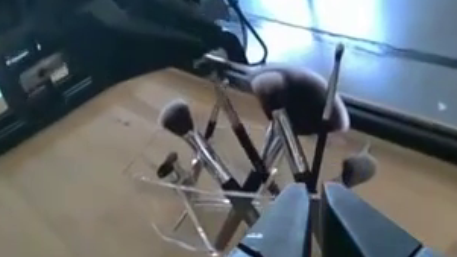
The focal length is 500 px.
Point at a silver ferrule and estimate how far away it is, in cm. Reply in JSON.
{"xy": [207, 154], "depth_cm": 35.5}
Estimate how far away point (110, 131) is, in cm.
58.8
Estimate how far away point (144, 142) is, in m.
0.549
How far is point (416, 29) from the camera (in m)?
2.295
